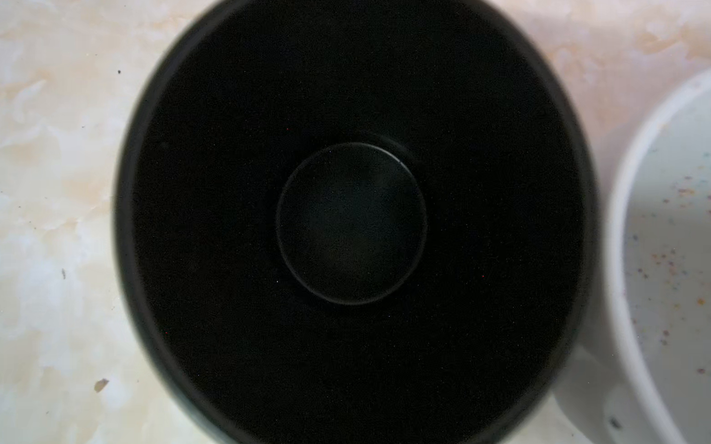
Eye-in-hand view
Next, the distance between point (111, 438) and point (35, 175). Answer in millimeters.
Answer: 136
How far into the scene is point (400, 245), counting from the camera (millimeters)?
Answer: 144
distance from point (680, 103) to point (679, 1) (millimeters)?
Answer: 185
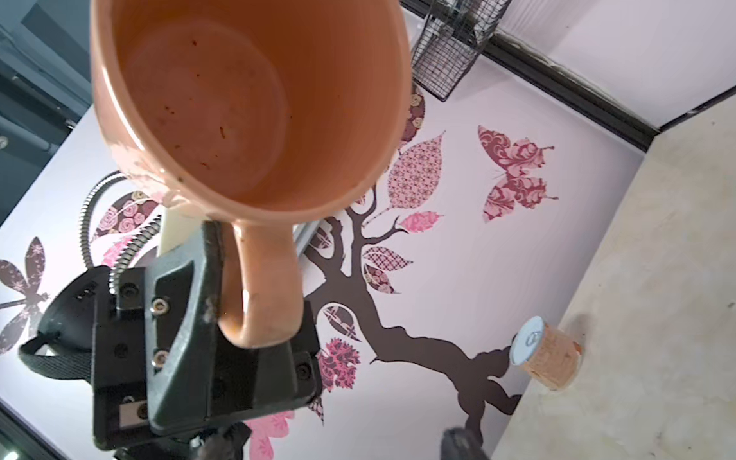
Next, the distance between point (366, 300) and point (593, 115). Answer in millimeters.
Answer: 535
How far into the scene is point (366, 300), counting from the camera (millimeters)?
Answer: 792
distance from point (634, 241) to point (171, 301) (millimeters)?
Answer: 675
